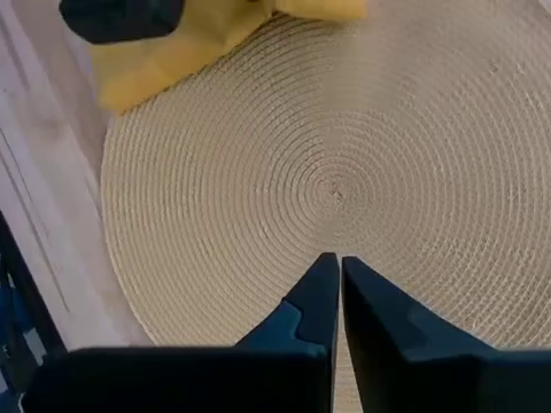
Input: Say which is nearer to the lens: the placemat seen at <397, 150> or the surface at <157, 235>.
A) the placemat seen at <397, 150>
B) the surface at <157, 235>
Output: A)
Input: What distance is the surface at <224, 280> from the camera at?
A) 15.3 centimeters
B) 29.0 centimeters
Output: B)
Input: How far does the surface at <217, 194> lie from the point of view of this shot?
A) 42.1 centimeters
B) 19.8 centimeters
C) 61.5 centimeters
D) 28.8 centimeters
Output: D)
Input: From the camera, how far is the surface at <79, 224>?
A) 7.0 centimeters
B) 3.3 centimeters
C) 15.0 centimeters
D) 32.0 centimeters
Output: D)
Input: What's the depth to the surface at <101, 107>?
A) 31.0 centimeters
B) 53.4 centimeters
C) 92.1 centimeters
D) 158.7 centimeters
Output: A)
